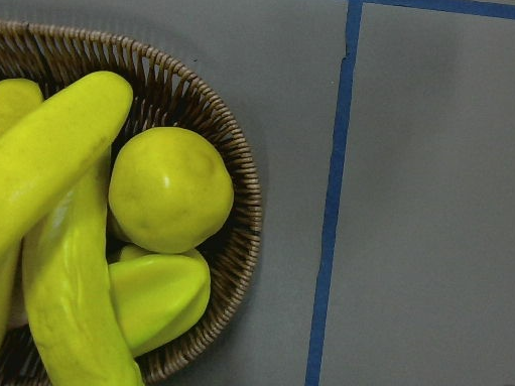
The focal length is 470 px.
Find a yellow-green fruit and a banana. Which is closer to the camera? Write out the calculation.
Yellow-green fruit: pixel (170, 189), depth: about 25.5 cm
Banana: pixel (38, 159), depth: about 22.4 cm
Depths: 22.4 < 25.5
Closer: banana
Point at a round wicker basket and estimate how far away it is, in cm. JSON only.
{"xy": [51, 55], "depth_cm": 30.1}
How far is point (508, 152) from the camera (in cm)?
34.2
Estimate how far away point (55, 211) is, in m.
0.24
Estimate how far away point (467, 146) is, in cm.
34.1
